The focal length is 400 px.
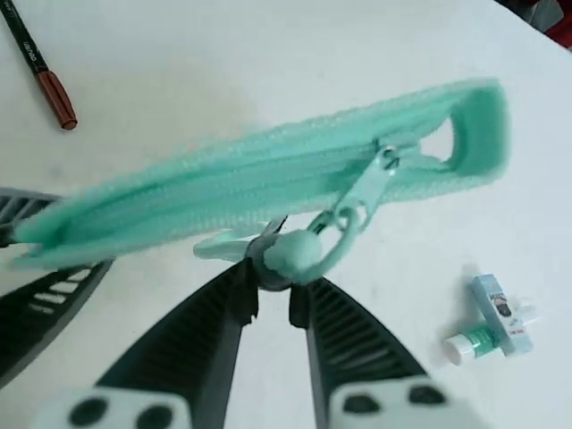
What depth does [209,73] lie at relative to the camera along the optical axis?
0.31 metres

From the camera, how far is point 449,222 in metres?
0.33

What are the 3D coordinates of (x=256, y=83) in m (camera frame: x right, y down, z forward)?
(-0.031, -0.103, 0.317)

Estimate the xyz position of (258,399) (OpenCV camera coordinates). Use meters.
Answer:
(-0.026, 0.127, 0.279)

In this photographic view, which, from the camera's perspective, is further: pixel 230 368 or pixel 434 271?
pixel 434 271

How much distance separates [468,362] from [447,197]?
13.3cm

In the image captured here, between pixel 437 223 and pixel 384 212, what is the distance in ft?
0.15

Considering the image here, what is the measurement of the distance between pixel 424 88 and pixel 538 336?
23.1 centimetres

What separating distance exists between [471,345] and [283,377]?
0.14 meters

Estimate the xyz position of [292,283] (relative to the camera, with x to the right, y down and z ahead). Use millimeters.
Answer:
(-1, 23, 134)

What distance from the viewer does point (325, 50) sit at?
335 millimetres

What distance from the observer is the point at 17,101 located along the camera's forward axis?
278 mm

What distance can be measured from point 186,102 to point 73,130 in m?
0.08

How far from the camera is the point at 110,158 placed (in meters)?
0.28

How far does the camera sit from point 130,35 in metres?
0.30

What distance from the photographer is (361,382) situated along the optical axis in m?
0.08

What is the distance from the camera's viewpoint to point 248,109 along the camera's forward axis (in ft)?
1.02

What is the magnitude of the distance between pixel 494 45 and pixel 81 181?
0.37 m

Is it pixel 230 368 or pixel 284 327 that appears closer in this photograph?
pixel 230 368

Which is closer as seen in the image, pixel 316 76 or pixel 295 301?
pixel 295 301

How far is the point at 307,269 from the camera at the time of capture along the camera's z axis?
0.426ft
